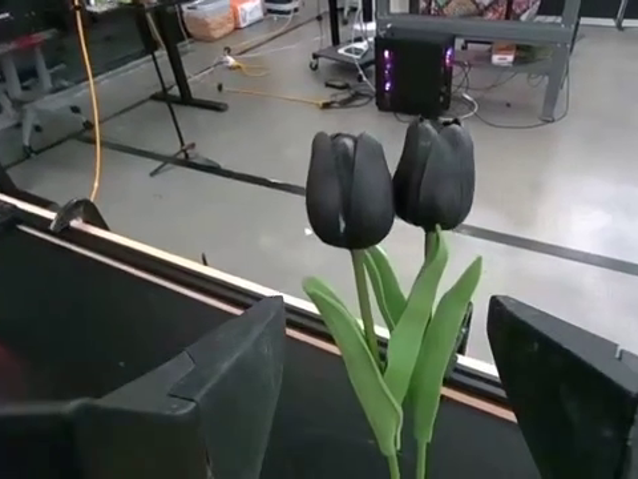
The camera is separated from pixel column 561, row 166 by 223 cm.
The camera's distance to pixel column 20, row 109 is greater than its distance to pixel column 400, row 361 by 273 cm.
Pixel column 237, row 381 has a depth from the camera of 7 cm.
